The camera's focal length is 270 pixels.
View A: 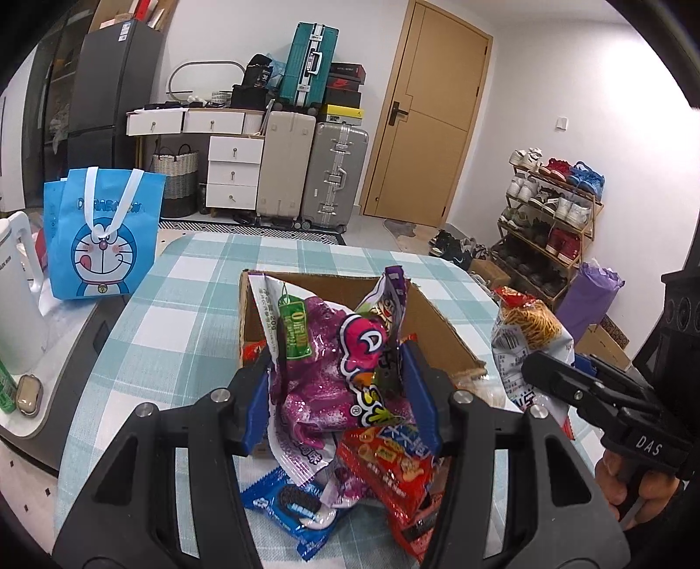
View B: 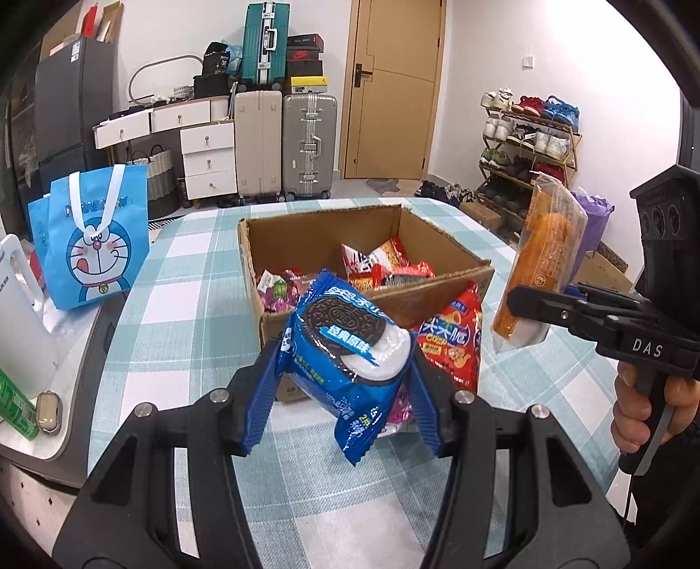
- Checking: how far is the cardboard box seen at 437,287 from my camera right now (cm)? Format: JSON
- {"value_cm": 21.2}
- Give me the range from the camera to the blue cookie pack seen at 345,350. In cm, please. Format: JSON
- {"value_cm": 10.2}
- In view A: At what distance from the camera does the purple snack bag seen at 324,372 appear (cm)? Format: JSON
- {"value_cm": 11.0}
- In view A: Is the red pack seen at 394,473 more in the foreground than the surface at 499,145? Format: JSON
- {"value": true}
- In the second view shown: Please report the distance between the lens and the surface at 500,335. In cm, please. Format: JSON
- {"value_cm": 17.5}
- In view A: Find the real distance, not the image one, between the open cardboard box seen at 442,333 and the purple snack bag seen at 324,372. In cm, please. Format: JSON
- {"value_cm": 20.8}
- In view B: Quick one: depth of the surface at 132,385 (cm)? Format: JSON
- {"value_cm": 21.8}
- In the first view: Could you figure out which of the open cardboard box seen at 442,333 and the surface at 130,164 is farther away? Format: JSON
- {"value": "surface at 130,164"}
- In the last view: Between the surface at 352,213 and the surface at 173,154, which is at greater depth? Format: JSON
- {"value": "surface at 173,154"}
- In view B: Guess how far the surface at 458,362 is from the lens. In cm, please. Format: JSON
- {"value_cm": 18.3}
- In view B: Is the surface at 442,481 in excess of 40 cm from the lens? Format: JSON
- {"value": false}
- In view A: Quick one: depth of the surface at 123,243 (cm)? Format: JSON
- {"value_cm": 43.0}
